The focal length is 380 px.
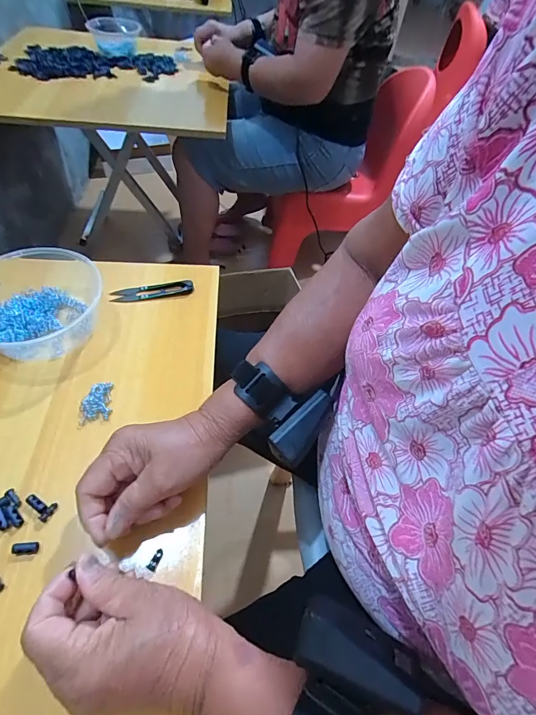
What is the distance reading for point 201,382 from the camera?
1.404ft

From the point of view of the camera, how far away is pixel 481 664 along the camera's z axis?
17.4cm

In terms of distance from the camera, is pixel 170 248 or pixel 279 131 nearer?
pixel 279 131

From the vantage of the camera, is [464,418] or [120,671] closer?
[464,418]

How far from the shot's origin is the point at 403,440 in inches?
9.36

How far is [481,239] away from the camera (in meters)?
0.194

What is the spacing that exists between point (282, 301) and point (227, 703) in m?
0.867

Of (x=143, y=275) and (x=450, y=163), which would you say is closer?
(x=450, y=163)

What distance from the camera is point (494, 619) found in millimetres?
168

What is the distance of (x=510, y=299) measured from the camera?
17.4cm

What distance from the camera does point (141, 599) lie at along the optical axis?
24.6cm

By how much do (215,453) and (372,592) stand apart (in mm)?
160

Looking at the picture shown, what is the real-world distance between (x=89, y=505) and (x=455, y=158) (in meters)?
0.342

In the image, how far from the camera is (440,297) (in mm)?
207

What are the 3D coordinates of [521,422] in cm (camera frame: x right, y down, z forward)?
(11.2, 2.8, 16.6)

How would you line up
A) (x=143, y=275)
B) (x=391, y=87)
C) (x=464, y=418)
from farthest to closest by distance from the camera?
(x=391, y=87), (x=143, y=275), (x=464, y=418)

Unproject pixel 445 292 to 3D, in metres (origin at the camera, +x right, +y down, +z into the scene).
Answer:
(0.096, -0.035, 0.205)

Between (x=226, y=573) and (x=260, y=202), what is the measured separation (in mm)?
1199

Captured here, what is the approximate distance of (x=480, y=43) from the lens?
5.570 ft

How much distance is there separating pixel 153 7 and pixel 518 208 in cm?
178.9

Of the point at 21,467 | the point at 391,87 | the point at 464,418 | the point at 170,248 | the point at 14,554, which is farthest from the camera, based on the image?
the point at 170,248

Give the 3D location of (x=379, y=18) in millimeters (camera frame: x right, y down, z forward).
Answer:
(227, -695, 772)

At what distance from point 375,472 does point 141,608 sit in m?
0.175
